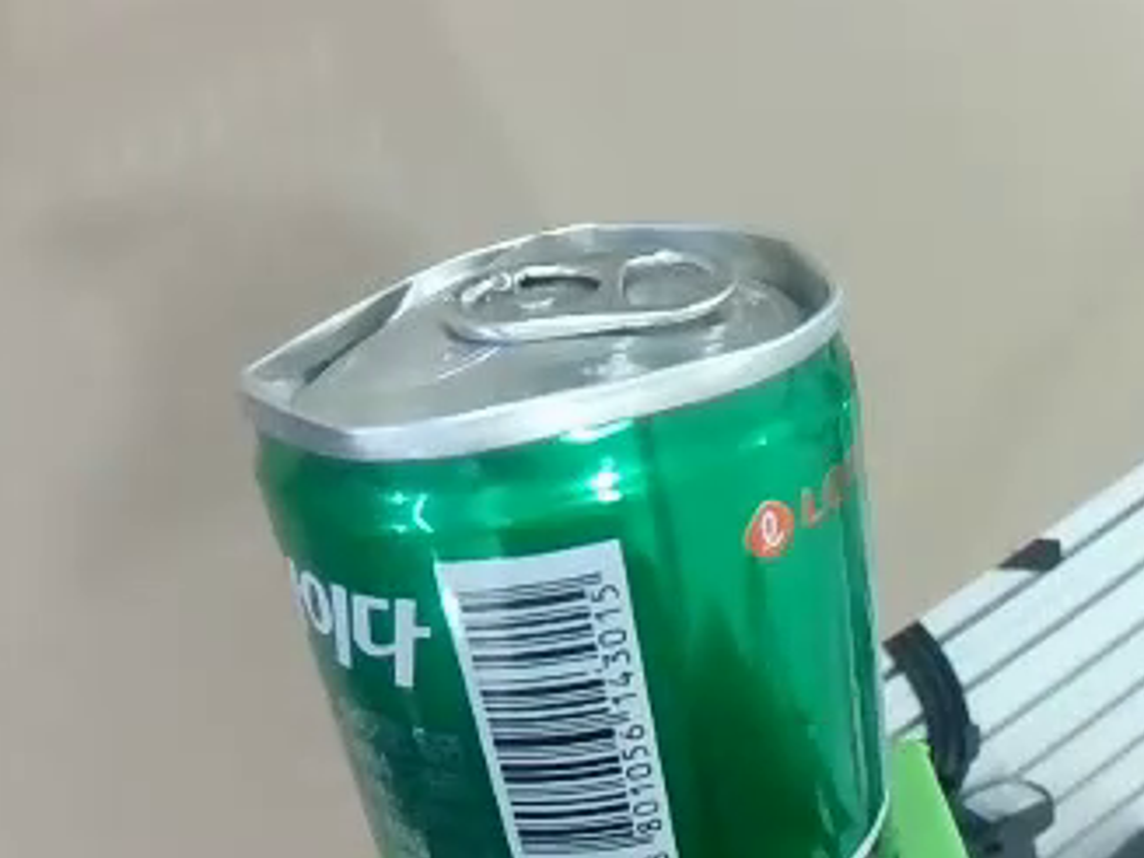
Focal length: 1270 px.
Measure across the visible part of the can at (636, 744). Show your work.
Actual span ~ 4.6 cm
Edges: (363, 787), (878, 707)
Span in pixels = sqrt((878 - 363)**2 + (787 - 707)**2) = 521 px
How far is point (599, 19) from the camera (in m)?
0.367
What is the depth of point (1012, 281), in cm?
43.4
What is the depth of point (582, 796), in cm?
10.0
